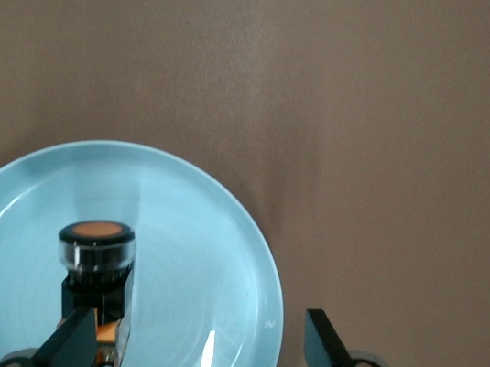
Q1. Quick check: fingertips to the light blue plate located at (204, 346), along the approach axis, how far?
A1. around 0.034 m

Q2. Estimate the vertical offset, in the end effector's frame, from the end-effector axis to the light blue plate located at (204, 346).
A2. down 0.027 m

